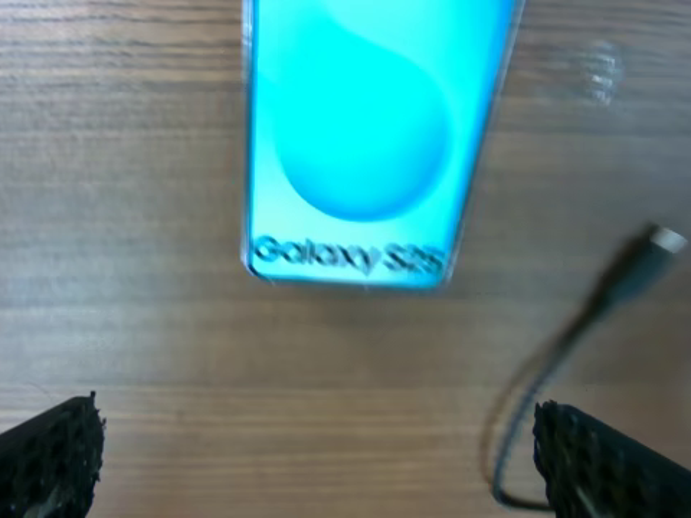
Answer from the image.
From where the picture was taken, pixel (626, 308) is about eight inches away.
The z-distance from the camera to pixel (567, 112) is six inches.
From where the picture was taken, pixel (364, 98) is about five inches away.
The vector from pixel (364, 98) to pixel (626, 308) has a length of six inches.
